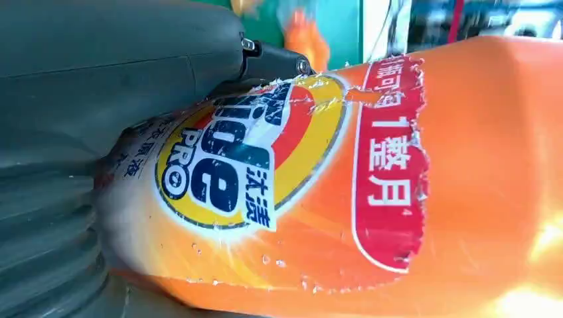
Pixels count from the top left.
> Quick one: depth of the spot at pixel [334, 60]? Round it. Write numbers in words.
sixty-three centimetres
